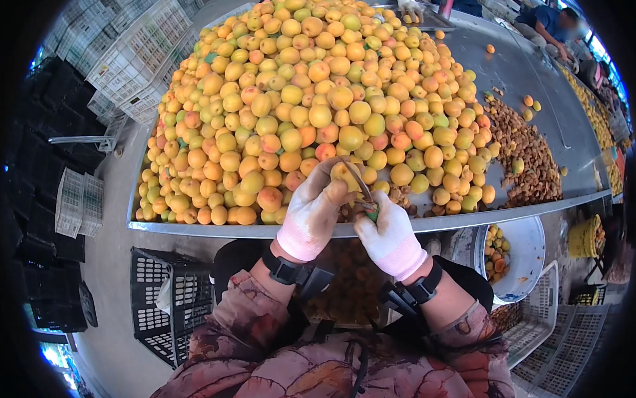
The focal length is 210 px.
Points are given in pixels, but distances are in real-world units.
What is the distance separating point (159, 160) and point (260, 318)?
515 mm

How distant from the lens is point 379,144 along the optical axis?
1.331 feet

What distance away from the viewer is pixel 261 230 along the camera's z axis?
1.263 feet

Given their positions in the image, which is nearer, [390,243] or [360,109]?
[390,243]

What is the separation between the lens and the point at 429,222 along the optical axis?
34.3 cm

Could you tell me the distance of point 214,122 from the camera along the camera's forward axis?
1.269 ft

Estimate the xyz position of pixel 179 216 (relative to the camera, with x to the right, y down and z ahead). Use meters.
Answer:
(-0.346, 0.044, 0.435)

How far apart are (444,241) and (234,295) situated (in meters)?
0.770

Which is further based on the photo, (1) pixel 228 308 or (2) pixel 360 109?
(2) pixel 360 109

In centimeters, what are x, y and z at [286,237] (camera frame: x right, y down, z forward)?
(-4.1, 5.0, 26.6)

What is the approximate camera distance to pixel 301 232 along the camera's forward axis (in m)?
0.253

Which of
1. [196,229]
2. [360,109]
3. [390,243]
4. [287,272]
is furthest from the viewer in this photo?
[196,229]

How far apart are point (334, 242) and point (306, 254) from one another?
308 mm

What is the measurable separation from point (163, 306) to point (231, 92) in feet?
2.477

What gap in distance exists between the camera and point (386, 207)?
25.3 centimetres

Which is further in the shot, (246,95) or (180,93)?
(180,93)

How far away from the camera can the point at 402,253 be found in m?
0.241

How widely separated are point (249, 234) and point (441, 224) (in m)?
0.365

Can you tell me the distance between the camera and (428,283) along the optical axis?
229 mm

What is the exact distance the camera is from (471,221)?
0.327 m

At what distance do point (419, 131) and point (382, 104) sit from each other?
8.9cm

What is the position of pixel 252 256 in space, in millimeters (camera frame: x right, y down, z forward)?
(-119, 105, 357)

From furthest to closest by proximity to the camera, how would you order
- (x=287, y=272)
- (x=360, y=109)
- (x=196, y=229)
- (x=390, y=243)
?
(x=196, y=229)
(x=360, y=109)
(x=287, y=272)
(x=390, y=243)
